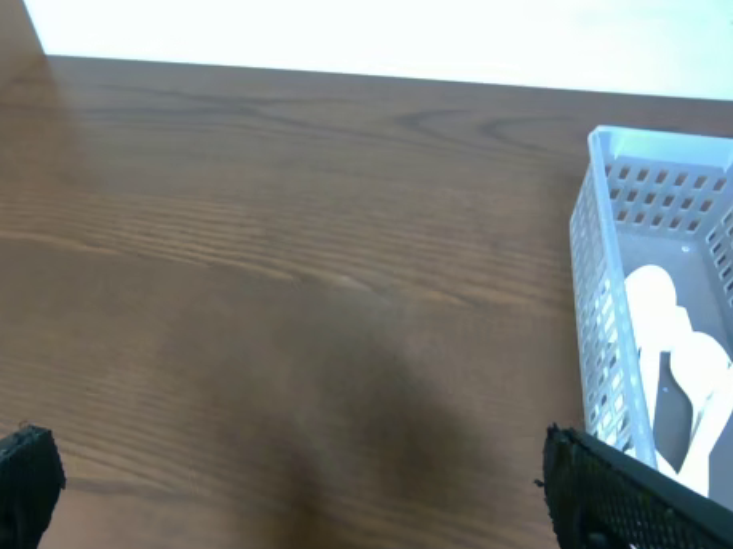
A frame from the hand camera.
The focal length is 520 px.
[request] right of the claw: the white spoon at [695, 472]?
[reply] Yep.
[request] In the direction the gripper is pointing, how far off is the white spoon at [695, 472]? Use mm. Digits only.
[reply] 145
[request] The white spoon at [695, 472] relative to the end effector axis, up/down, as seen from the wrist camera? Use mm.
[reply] down: 162
